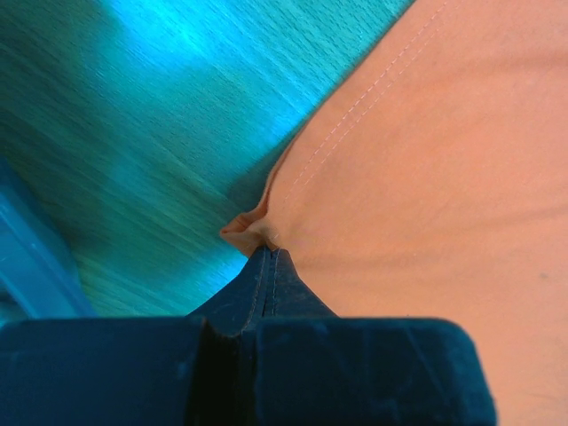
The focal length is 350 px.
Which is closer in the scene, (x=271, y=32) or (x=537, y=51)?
(x=271, y=32)

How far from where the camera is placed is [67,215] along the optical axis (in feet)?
0.45

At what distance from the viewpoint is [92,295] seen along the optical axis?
0.492ft

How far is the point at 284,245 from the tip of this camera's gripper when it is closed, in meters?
0.01

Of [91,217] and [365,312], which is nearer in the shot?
[91,217]

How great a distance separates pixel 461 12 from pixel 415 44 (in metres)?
0.03

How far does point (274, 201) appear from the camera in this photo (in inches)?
6.08

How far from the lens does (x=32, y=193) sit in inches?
5.14

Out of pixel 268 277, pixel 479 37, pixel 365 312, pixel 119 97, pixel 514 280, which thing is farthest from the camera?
pixel 514 280

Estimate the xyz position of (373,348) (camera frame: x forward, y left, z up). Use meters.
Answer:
(0.033, -0.008, -0.012)

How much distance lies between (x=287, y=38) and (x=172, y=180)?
0.07m

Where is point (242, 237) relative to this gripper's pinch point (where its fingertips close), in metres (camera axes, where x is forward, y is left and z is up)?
(0.004, 0.013, 0.008)

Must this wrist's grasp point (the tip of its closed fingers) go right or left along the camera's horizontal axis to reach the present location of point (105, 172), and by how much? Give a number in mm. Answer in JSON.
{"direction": "left", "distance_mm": 65}

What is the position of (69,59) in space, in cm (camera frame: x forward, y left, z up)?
(12.0, 7.6, 5.5)

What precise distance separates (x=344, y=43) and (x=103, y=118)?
3.95 inches

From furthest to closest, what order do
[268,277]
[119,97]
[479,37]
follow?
[479,37] > [119,97] > [268,277]

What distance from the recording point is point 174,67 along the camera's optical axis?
0.13m

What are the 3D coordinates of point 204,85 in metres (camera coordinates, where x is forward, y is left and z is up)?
(0.135, 0.032, 0.052)

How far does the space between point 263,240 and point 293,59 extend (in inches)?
3.04

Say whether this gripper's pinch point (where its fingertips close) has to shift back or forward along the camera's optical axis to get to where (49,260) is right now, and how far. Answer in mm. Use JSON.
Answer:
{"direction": "back", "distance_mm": 27}

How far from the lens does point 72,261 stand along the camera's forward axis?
0.14 metres

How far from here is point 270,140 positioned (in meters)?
0.15

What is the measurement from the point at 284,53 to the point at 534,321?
0.791ft

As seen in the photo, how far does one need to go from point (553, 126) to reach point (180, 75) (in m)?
0.19

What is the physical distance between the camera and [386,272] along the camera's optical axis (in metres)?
0.19

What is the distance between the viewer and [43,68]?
4.70 inches
